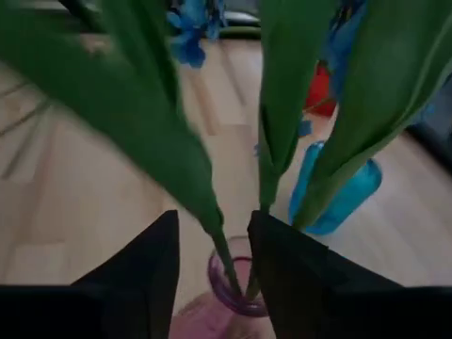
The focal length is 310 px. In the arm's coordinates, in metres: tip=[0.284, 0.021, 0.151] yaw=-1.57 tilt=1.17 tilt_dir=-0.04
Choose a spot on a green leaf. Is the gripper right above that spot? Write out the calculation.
Green leaf: at (418, 34)
Spot straight below the gripper: below the picture
Gap right in the picture ≈ 0.041 m
Gap up in the picture ≈ 0.011 m
Picture right, in the arm's axes = (cos(yaw), sin(yaw)) = (cos(-1.57), sin(-1.57)) = (0.001, -1.000)
Picture up, in the arm's axes = (-sin(yaw), cos(yaw)) = (1.000, 0.001)
Move = gap right * picture right + gap up * picture up = 0.041 * (0.001, -1.000) + 0.011 * (1.000, 0.001) = (0.011, -0.041) m
Goal = tip + move = (0.284, 0.021) + (0.011, -0.041) = (0.295, -0.020) m
Length of the move = sqrt(0.011^2 + (-0.041)^2) = 0.042 m
Lined up (within 0.02 m)? 0.042 >= 0.02, so no
